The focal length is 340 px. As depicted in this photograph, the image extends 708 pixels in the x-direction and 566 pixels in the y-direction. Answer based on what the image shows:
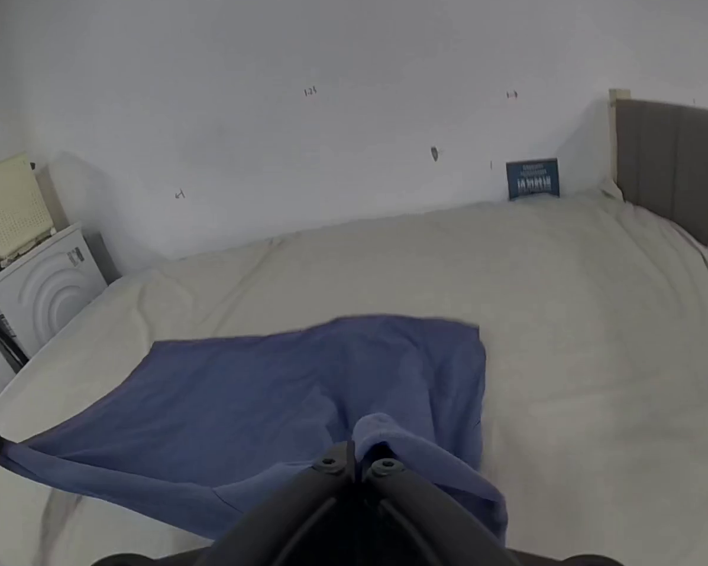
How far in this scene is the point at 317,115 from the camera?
100.2cm

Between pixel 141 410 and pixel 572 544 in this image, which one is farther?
pixel 141 410

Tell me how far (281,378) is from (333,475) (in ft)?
1.31

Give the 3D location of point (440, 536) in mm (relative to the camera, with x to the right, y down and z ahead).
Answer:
(19, 54, 57)

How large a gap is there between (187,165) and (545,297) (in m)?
1.26

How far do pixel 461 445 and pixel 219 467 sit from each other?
27.2 cm

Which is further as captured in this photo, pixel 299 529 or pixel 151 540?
pixel 151 540

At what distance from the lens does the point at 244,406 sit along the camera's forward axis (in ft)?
1.38

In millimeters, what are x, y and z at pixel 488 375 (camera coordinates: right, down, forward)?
(169, 114, 388)

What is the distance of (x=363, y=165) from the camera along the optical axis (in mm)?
1057

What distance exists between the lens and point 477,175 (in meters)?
1.00

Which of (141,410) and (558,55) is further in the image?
(558,55)

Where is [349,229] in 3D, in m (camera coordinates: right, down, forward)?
(-0.013, -0.166, 1.031)

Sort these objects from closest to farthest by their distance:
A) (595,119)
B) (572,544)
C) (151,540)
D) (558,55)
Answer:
(572,544) → (151,540) → (558,55) → (595,119)

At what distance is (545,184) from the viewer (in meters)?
0.96

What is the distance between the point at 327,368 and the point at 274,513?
399 mm

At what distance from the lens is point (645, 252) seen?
1.601ft

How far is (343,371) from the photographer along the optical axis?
442 millimetres

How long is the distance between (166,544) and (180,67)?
136.6 cm

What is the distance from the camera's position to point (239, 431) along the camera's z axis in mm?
379

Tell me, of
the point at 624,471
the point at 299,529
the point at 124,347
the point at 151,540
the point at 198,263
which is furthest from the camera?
the point at 198,263

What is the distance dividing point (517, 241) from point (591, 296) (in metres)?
0.26

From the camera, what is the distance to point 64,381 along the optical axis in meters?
0.62
